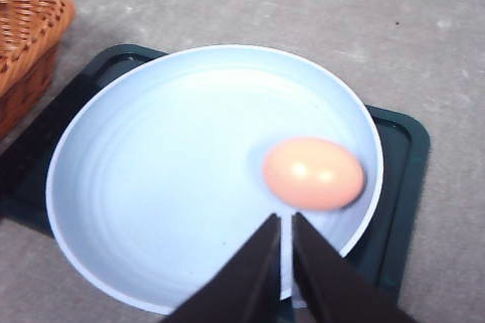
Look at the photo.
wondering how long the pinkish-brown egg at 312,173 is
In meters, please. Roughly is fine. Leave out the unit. 0.06
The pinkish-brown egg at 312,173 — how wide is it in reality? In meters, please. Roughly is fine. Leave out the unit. 0.04
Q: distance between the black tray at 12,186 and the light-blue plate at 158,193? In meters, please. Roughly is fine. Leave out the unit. 0.10
